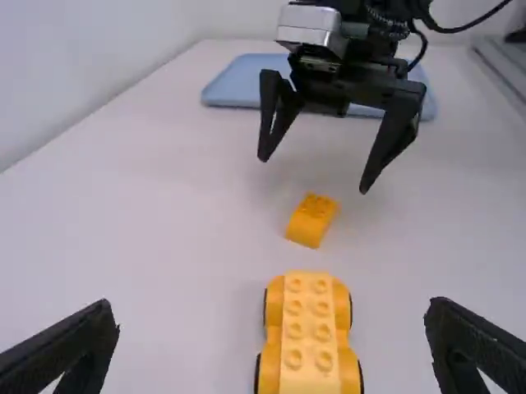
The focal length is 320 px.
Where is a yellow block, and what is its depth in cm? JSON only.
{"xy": [315, 213], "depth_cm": 28.9}
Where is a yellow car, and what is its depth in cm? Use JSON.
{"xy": [307, 357], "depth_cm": 17.5}
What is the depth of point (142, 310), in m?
0.24
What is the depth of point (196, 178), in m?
0.38
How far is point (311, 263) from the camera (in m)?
0.27
